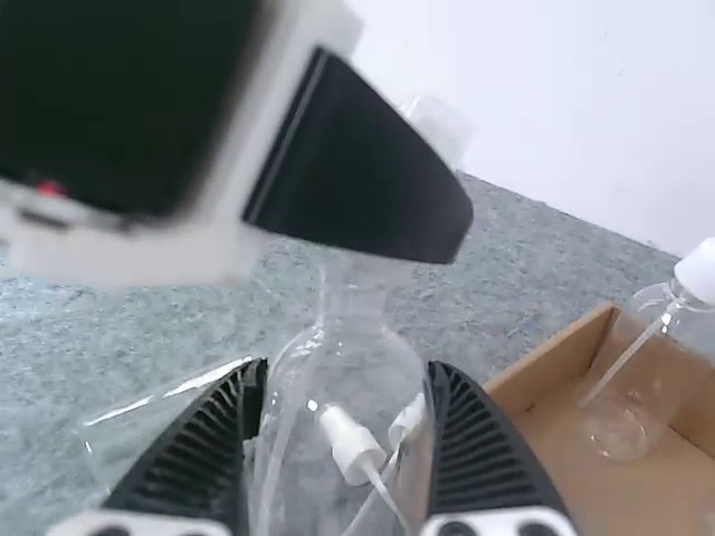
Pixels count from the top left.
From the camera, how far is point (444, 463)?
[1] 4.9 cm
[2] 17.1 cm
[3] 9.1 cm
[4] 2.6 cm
3
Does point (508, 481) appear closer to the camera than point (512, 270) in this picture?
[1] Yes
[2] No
1
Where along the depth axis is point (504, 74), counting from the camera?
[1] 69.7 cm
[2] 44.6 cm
2
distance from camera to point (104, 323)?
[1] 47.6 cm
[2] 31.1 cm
2
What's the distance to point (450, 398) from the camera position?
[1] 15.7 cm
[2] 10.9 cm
2
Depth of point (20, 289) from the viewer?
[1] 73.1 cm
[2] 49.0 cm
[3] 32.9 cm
3
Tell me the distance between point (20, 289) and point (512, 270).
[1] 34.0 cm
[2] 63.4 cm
1
